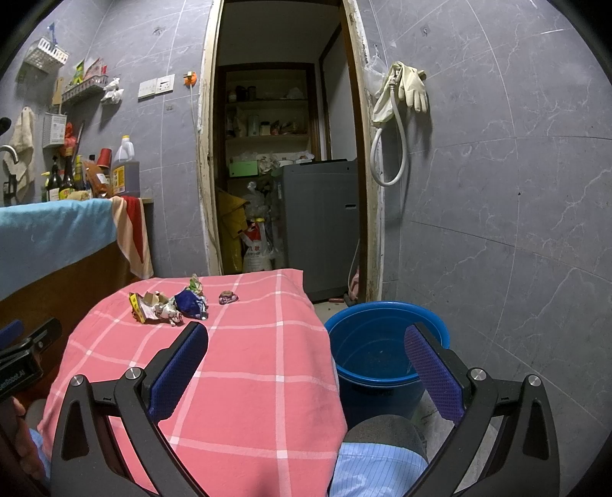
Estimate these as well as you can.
Query: Depth reading at the surface at (x=333, y=120)? Measure in centimeters. A rough figure will do.
Result: Approximately 173 centimeters.
Query: Can you tell how far the surface at (x=167, y=213) is from the camera? Measure in centimeters. A rough figure will do.
Result: Approximately 81 centimeters.
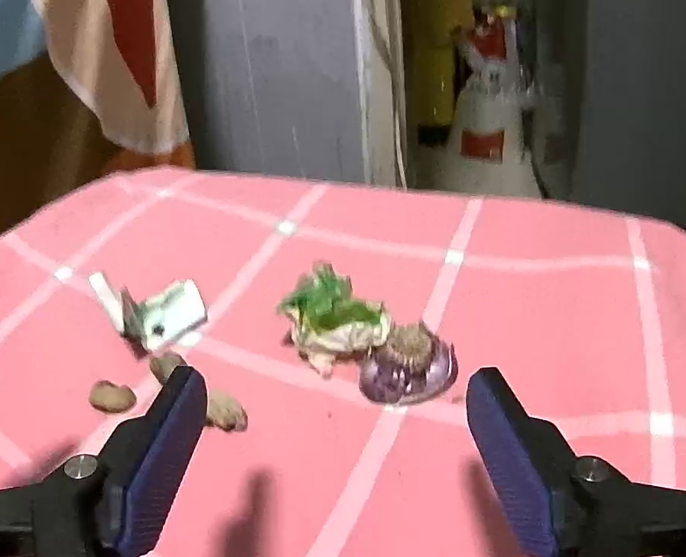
Query: Depth reading at the surface at (x=556, y=489)? Measure in centimeters. A rough figure will do.
Result: Approximately 7 centimeters.
Query: Can you tell how far the surface at (x=591, y=464) is from the camera? Measure in centimeters. A rough figure will do.
Result: Approximately 7 centimeters.
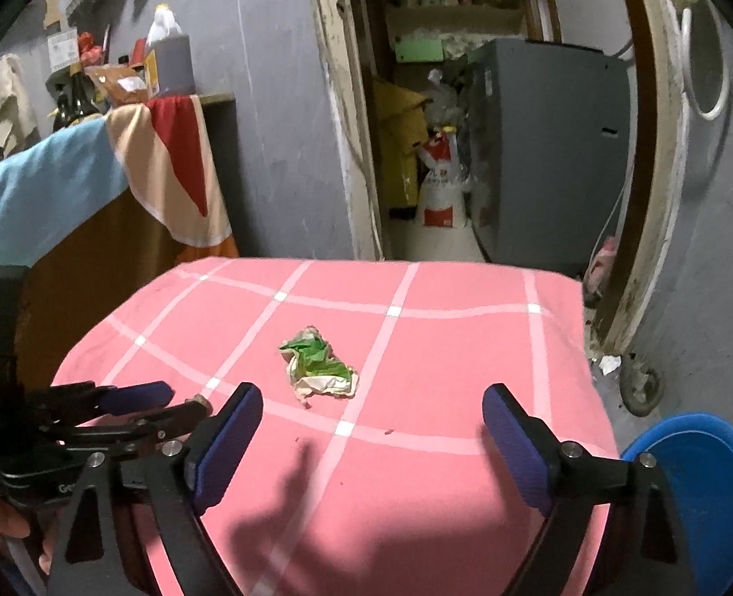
Query: Depth reading at the surface at (x=417, y=114)? Measure in centimeters. A rough figure will do.
Result: Approximately 123 centimeters.
Query: Can you tell how far the surface at (x=121, y=260) is from the camera? Measure in centimeters. A rough figure will do.
Result: Approximately 31 centimeters.
